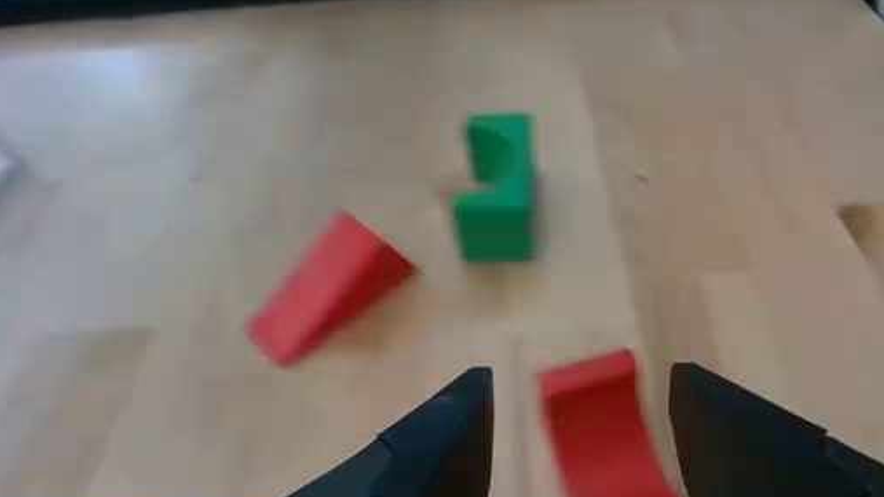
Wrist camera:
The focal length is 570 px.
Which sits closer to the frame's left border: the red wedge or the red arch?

the red wedge

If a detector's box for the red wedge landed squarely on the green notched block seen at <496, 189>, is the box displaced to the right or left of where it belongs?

right

